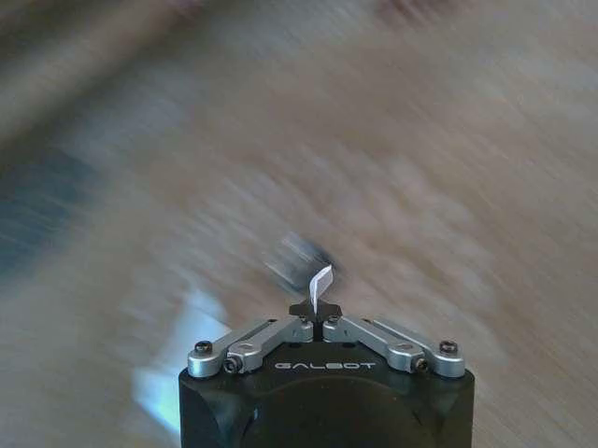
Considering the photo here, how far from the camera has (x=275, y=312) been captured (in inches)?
15.35
